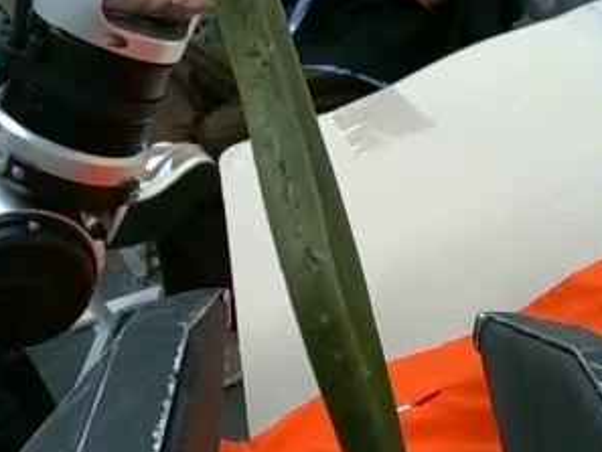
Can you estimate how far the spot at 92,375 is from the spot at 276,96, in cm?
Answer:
Roughly 3.6 centimetres
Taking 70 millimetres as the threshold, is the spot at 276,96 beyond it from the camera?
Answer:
Yes
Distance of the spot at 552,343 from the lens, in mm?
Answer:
Roughly 80 millimetres
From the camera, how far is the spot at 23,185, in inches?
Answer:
Roughly 11.5 inches
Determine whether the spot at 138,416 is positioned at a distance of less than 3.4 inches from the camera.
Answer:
Yes
